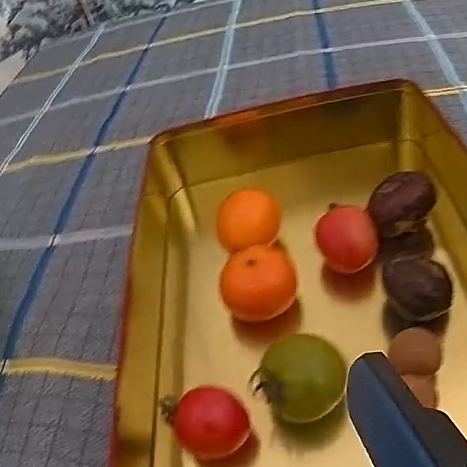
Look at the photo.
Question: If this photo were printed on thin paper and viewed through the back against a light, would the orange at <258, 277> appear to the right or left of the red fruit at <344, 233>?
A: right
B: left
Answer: A

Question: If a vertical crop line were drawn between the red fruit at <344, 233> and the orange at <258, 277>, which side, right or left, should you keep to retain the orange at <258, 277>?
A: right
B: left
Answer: B

